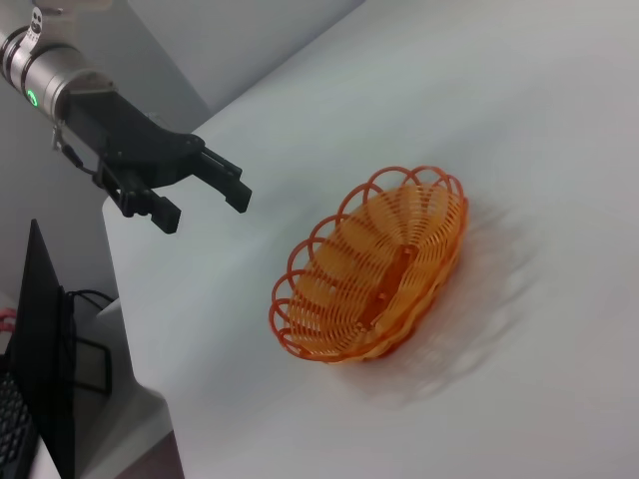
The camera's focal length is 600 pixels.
Point <480, 429> lies at roughly 40.9 centimetres from the camera.
Seen from the camera, point <424, 206> lies at a depth of 52.0 centimetres.
From the viewpoint of this photo, point <454, 440> is 41.3 centimetres away.
In camera coordinates, point <377, 156> has a depth of 65.2 centimetres.
Measured point to point, point <377, 156> and point <36, 197> are 75.2 centimetres apart.
